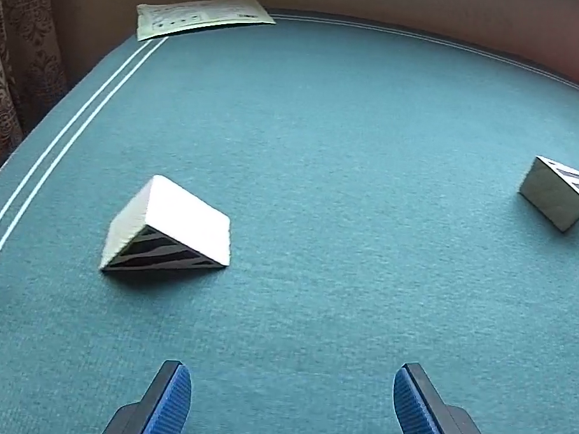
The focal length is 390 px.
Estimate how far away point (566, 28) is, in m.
0.368
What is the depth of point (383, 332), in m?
0.155
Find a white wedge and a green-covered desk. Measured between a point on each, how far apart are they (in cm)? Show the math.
White wedge: at (170, 237), depth ≈ 14.9 cm
Green-covered desk: at (353, 140), depth ≈ 23.4 cm
Difference across the image ≈ 10.9 cm
Depth difference = 23.4 - 14.9 = 8.5 cm
Straight-line distance = sqrt(difference across the image^2 + depth difference^2) = sqrt(10.9^2 + 8.5^2) = 13.8 cm
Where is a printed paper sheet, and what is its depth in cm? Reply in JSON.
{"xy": [203, 14], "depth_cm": 36.2}
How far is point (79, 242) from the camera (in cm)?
17.2
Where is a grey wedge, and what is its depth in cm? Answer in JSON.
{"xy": [560, 191], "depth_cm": 19.1}
